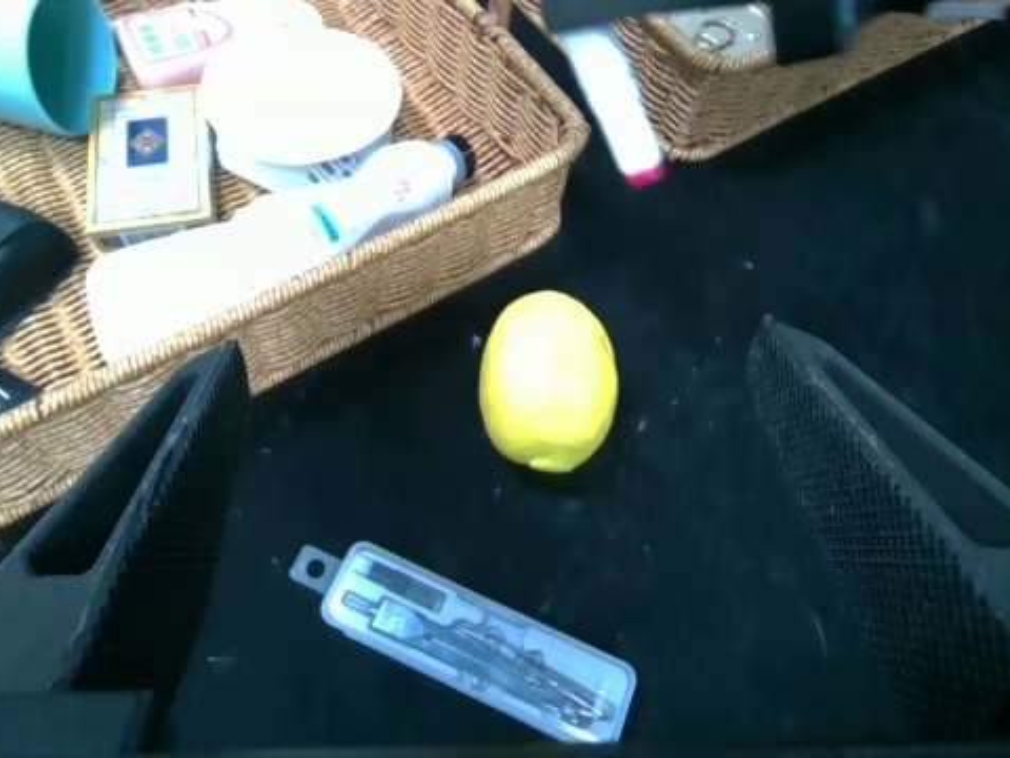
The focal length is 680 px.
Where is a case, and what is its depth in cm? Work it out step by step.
Pixel: (466, 643)
Opposite edges: (297, 558), (623, 716)
Size in pixels = sqrt((623 - 297)^2 + (716 - 558)^2) = 362 px
Actual size ≈ 14.6 cm
Depth = focal length * actual size / size in pixels = 680 * 14.6 / 362 = 27.4 cm
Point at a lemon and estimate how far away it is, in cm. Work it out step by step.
Pixel: (550, 380)
Opposite edges: (548, 291), (548, 472)
Size in pixels = 472 - 291 = 181 px
Actual size ≈ 7.8 cm
Depth = focal length * actual size / size in pixels = 680 * 7.8 / 181 = 29.3 cm
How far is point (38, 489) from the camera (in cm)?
28.8
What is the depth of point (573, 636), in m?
0.28
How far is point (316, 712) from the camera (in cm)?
26.6
